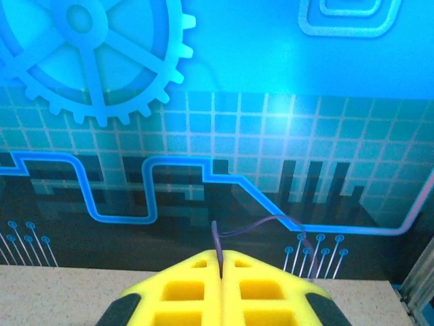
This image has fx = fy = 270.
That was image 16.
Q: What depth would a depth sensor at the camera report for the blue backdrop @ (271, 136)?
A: 40.2 centimeters
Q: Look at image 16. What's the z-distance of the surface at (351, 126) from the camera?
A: 38.6 centimeters
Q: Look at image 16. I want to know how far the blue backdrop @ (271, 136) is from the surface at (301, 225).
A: 19.7 centimeters
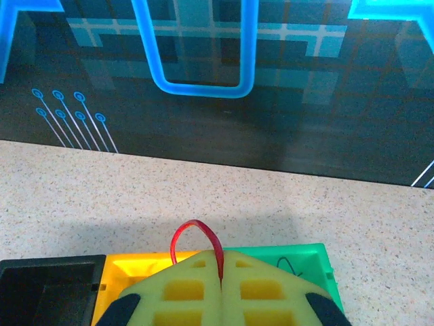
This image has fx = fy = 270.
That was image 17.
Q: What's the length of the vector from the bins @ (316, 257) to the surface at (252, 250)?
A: 6.9 centimeters
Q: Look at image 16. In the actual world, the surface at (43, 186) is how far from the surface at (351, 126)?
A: 52.4 centimeters
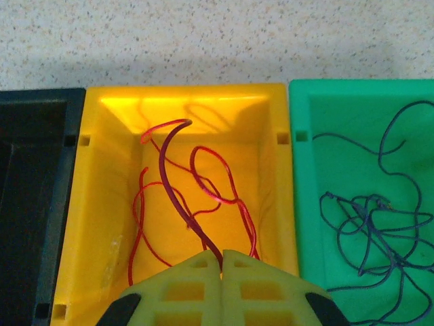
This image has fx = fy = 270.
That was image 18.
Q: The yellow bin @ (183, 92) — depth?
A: 15.5 centimeters
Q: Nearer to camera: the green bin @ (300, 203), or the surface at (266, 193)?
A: The green bin @ (300, 203)
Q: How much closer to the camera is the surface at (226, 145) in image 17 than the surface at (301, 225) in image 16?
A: 7.7 centimeters
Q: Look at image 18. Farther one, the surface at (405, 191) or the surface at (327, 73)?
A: The surface at (327, 73)
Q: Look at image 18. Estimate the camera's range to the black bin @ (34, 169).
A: 22.9 centimeters
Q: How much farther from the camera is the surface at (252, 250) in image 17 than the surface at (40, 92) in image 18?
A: 12.6 centimeters
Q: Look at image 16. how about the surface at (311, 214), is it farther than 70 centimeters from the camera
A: No
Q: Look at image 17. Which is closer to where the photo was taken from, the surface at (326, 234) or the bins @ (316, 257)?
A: The bins @ (316, 257)
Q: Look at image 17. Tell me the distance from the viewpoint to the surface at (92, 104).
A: 40.7 centimeters
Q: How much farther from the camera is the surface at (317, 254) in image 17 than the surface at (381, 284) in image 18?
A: 9.3 centimeters
